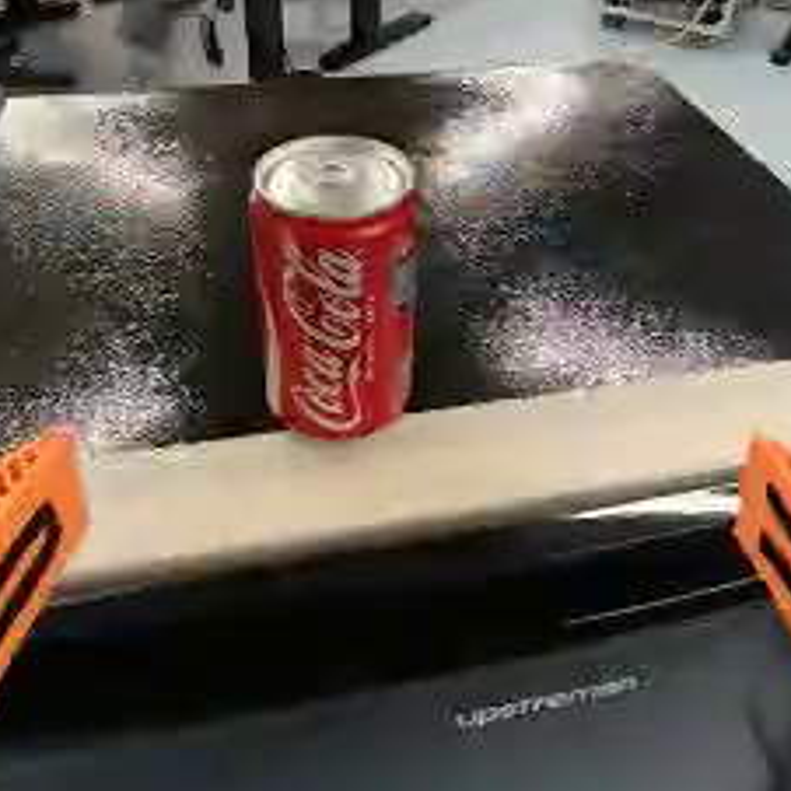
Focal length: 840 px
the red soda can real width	5.4 cm
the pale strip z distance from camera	30.8 cm
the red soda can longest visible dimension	11.1 cm
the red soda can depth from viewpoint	27.8 cm
